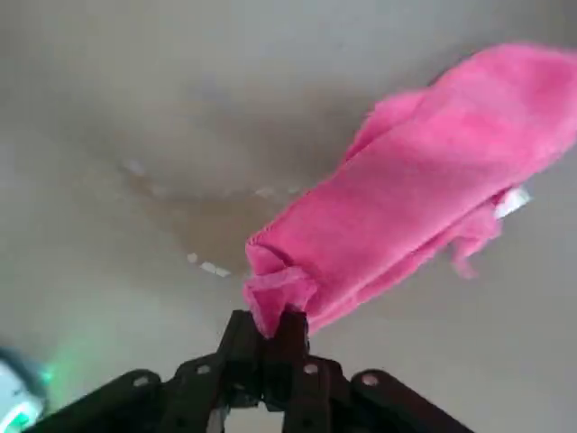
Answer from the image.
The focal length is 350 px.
1. In the actual world, the spilled liquid at (208, 217) is how far from the spot at (142, 315)?
6.0 inches
2. Find the distance between the spot at (142, 315) and the camera.
14.9 inches
3. In terms of depth, which comes first from the camera: the spot at (254, 384) or the spilled liquid at (208, 217)?
The spot at (254, 384)
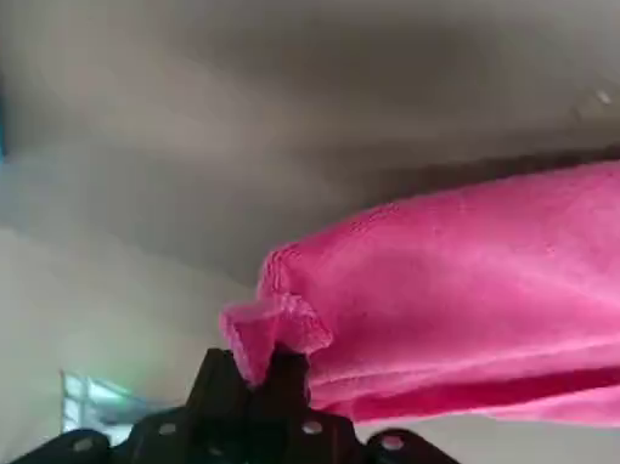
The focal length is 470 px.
4. In the actual world, the spot at (378, 447) is how far from the spot at (303, 459)?
0.7 inches
5. Find the distance between the spot at (378, 447) and the camera.
3.8 inches
6. In terms of depth, which comes first from the camera: the spot at (90, 294) or the spot at (133, 225)?
The spot at (133, 225)
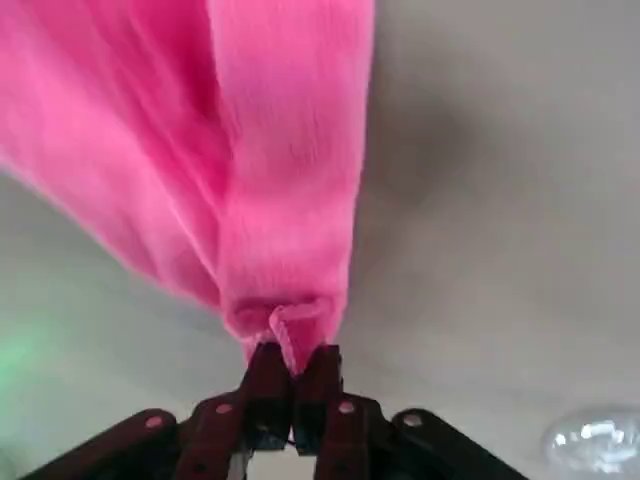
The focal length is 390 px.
7. In the actual world, the spot at (233, 199) is how far from the spot at (301, 30)?
2.6 inches
8. Find the distance between the spot at (272, 78) and the camera.
5.4 inches
9. In terms of depth, which comes first from the camera: the spot at (444, 286) or the pink rag at (289, 180)?
The pink rag at (289, 180)
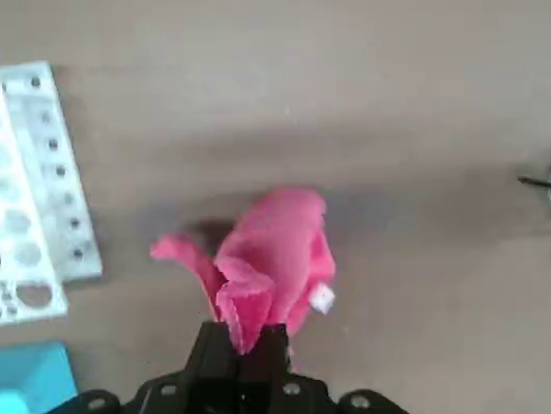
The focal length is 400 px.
10. In the actual world, the spot at (341, 22) is how far from the spot at (291, 4)?
2.0 inches
11. Find the distance between the spot at (341, 22) and the camera.
15.6 inches
12. In terms of depth, which comes first from the camera: the spot at (39, 36) or the spot at (74, 347)?
The spot at (39, 36)
